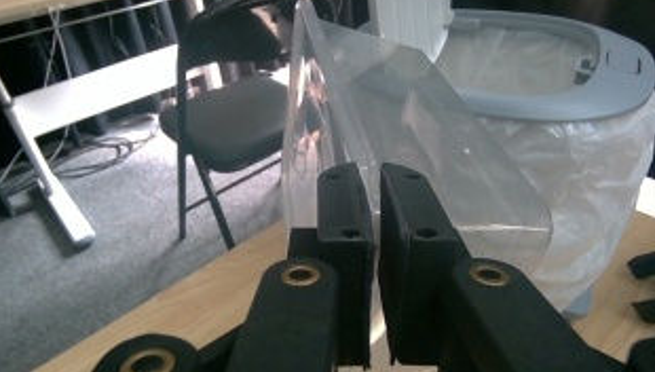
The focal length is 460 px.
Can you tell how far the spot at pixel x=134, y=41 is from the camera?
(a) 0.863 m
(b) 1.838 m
b

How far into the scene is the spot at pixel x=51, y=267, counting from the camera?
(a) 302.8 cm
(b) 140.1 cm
b

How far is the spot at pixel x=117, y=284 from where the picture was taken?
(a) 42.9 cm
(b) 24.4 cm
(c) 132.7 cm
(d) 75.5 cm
c

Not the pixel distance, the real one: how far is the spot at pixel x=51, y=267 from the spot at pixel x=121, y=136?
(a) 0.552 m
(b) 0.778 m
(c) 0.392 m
b

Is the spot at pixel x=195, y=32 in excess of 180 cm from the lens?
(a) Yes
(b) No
b

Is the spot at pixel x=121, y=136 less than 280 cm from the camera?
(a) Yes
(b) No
a

